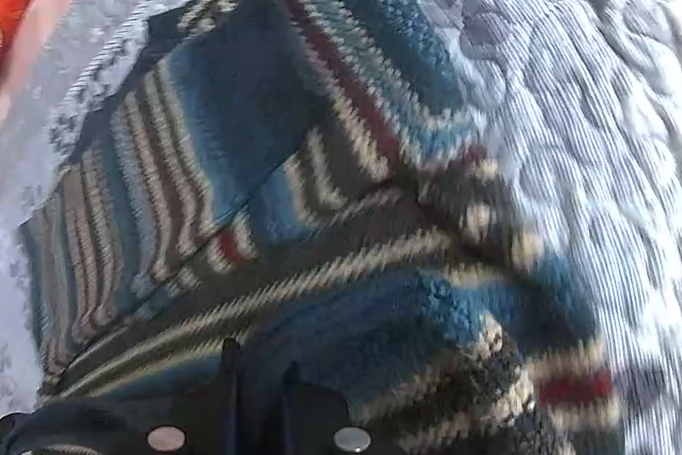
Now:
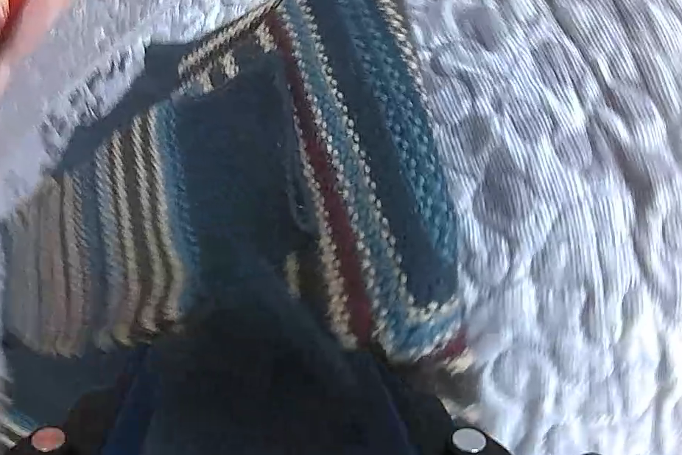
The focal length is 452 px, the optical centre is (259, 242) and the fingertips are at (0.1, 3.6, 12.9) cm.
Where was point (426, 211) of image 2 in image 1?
[420, 44]
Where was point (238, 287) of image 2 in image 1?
[268, 176]
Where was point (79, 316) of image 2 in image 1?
[113, 276]
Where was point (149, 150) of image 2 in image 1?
[164, 94]
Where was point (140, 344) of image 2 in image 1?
[178, 270]
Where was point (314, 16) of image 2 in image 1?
out of view
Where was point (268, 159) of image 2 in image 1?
[275, 58]
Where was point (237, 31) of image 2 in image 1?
out of view
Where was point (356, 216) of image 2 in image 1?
[362, 70]
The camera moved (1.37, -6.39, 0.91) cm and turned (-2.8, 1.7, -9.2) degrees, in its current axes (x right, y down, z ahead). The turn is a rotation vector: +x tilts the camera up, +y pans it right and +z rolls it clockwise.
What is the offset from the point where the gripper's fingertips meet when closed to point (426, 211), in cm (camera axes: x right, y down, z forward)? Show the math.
Match in image 1: (420, 44)
Lens distortion: too large to triangulate
Depth by eye ≈ 14.6 cm
Right of the camera ≈ 5.7 cm
Down from the camera ≈ -1.1 cm
Offset = (right, down, depth) - fingertips = (5.7, -1.1, 14.6) - (0.1, 3.6, 12.9) = (5.6, -4.7, 1.7) cm
Between the fingers? no
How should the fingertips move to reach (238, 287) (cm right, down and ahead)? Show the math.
Match in image 1: (268, 176)
Lens distortion: small
Corrected for the turn = (268, 176) rotated by (2.8, -1.7, 9.2) degrees = (267, 155)
Parallax in y = 155 - 287 = -132 px
Pixels from centre = 155 - 242 = -87 px
Depth = (focal length × move down - pixels from centre × move ahead) / parallax = (452 × (-6.39) - (-87) × 0.91) / (-132) = (-2888.28 - (-79.17)) / (-132) = -2809.11 / (-132) = 21.3 cm
Right of the camera = (x - centre x) × depth / focal length = (238 - 259) × 21.3 / 452 = -1.0 cm
Down from the camera = (y - centre y) × depth / focal length = (287 - 242) × 21.3 / 452 = 2.1 cm
Offset = (right, down, depth) - fingertips = (-1.0, 2.1, 21.3) - (0.1, 3.6, 12.9) = (-1.1, -1.5, 8.4) cm
Between the fingers? no
